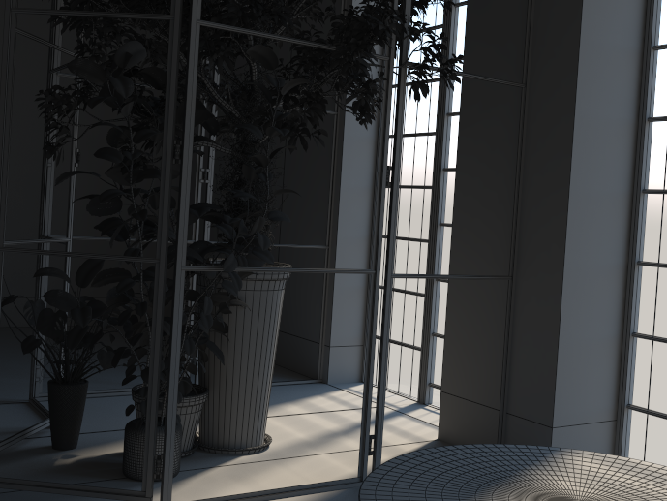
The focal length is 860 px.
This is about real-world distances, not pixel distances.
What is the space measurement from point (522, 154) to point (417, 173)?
1873 millimetres

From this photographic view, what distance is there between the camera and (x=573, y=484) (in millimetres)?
3557

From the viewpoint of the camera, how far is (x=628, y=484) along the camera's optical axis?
3.60m

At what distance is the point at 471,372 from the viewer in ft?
17.6

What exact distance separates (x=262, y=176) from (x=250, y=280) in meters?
1.01

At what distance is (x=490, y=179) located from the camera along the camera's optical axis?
207 inches

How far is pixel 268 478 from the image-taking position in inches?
182

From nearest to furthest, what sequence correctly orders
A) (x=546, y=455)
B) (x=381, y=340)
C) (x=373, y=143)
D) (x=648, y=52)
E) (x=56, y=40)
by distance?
(x=546, y=455) → (x=381, y=340) → (x=648, y=52) → (x=56, y=40) → (x=373, y=143)

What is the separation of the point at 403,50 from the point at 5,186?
2.08 m

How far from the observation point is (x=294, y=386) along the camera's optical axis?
7028mm

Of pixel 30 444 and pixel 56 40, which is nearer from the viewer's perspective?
pixel 30 444

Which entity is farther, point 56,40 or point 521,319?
point 56,40

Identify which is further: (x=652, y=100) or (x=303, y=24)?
(x=303, y=24)

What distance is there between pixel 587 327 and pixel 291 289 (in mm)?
3424

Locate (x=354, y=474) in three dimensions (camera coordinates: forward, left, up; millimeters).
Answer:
(4760, -119, -1232)

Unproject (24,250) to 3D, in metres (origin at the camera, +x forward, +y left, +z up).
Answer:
(4.02, 1.41, 0.00)

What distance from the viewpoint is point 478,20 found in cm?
539

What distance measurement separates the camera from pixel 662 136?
191 inches

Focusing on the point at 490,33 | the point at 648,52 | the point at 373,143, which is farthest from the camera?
the point at 373,143

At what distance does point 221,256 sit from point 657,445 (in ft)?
17.4

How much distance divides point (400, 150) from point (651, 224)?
1579 mm

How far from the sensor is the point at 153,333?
3.95 meters

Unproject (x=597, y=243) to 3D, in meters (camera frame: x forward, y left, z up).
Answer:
(4.85, -1.51, 0.04)
